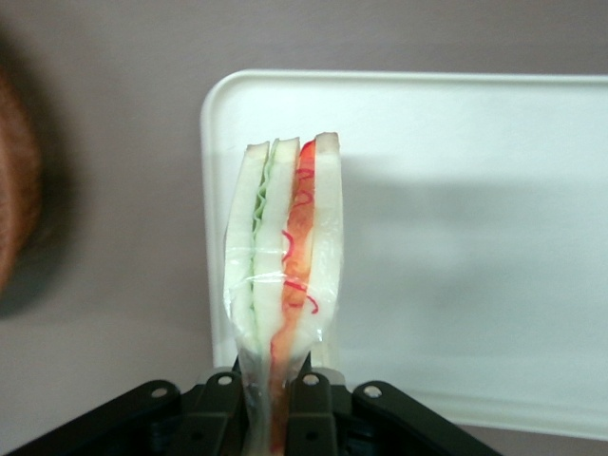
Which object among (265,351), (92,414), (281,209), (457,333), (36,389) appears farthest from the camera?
(36,389)

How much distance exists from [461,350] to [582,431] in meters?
0.12

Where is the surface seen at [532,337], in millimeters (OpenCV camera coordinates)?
(175, 81, 284)

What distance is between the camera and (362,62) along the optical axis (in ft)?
0.81

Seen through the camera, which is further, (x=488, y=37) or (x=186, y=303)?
(x=186, y=303)

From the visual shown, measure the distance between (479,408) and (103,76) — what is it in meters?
0.40

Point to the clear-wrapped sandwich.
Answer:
(283, 275)

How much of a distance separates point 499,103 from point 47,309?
40.8 cm

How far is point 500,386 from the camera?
0.30m

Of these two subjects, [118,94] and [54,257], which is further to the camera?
[54,257]

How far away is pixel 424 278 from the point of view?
0.927 feet

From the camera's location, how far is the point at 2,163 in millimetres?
237

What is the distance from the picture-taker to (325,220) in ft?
0.46

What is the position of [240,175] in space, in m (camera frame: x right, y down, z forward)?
(-0.028, -0.024, 0.156)

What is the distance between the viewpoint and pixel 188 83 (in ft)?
0.87

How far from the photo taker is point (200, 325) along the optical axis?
32.2 centimetres

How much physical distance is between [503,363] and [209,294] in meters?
0.25

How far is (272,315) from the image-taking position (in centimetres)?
12.7
